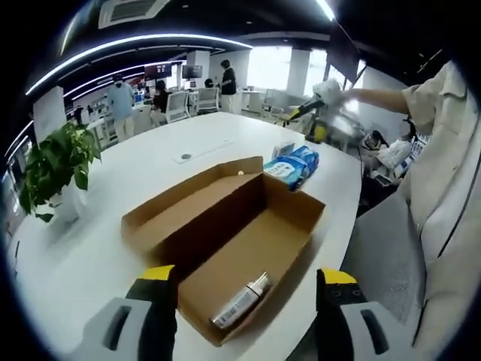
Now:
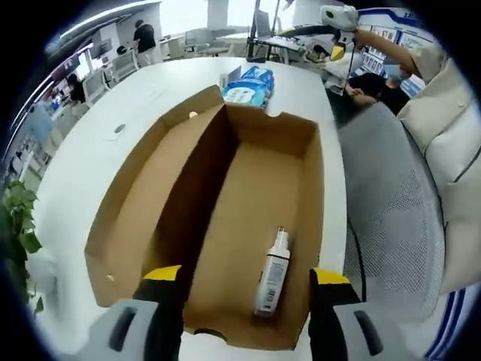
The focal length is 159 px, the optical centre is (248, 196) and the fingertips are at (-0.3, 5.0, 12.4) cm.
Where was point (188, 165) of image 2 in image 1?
[216, 206]
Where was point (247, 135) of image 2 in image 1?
[273, 204]
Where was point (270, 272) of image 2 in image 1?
[241, 298]
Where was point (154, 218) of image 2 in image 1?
[172, 229]
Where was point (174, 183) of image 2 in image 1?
[201, 213]
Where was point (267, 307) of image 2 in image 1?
[223, 320]
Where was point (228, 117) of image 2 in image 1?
[263, 185]
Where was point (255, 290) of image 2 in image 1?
[222, 304]
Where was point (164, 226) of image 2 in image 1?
[178, 241]
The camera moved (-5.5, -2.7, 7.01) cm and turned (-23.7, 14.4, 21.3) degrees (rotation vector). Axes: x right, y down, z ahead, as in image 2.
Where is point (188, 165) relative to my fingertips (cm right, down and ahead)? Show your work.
Match in image 1: (216, 206)
Lens distortion: too large to triangulate
Estimated depth ≈ 16.8 cm
Right of the camera ≈ -6.8 cm
Down from the camera ≈ -3.5 cm
Offset = (right, down, depth) − fingertips = (-6.8, -3.5, 16.8) − (-0.3, 5.0, 12.4) = (-6.5, -8.5, 4.4) cm
Between the fingers? no
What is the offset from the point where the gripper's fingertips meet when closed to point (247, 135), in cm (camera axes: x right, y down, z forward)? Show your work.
Match in image 1: (273, 204)
Lens distortion: small
With the camera's turn undone = (273, 204) rotated by (23.7, -14.4, -21.3) degrees = (222, 134)
Disparity in x = 222 − 247 = -25 px
Pixels from centre = 222 − 248 = -26 px
Depth = (focal length × move right − pixels from centre × move ahead) ÷ disparity = (159 × (-5.5) − (-26) × 7.01) ÷ (-25) = (-874.5 − (-182.26)) ÷ (-25) = -692.24 ÷ (-25) = 27.7 cm
Right of the camera ≈ -0.1 cm
Down from the camera ≈ -11.2 cm
Offset = (right, down, depth) − fingertips = (-0.1, -11.2, 27.7) − (-0.3, 5.0, 12.4) = (0.2, -16.2, 15.3) cm
Between the fingers? no
